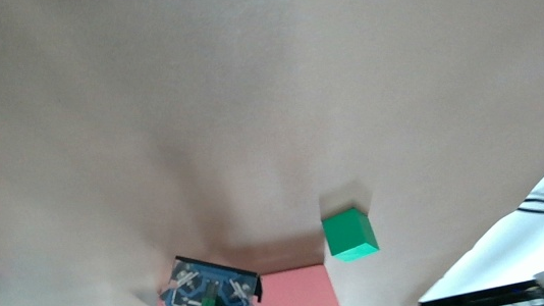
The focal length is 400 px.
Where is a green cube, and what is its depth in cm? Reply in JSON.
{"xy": [348, 231], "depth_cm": 49.9}
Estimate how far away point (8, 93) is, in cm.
26.1
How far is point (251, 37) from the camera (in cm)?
25.4
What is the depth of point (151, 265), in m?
0.565
